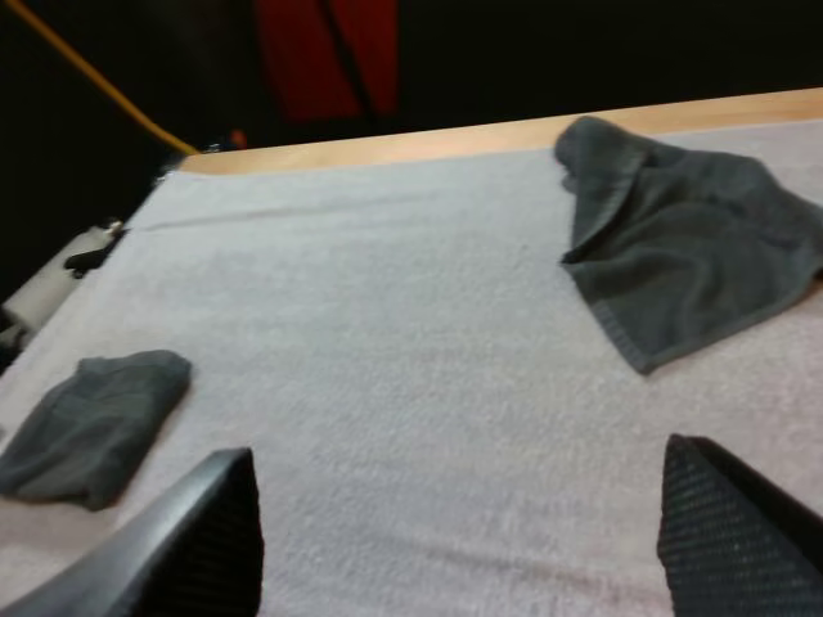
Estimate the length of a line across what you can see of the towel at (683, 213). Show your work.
Physical size ≈ 16.8 cm
Opposite edges: (566, 268), (770, 174)
Size in the image = √((770 - 566)² + (268 - 174)²) = 225 px
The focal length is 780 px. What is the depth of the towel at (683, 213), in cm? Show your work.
Depth = focal length · physical size / size in the image = 780 · 16.8 / 225 = 58.2 cm
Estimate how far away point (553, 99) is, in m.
1.187
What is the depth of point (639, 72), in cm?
107.2
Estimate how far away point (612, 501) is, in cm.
49.3
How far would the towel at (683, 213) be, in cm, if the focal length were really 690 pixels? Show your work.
Depth = focal length · physical size / size in the image = 690 · 16.8 / 225 = 51.5 cm
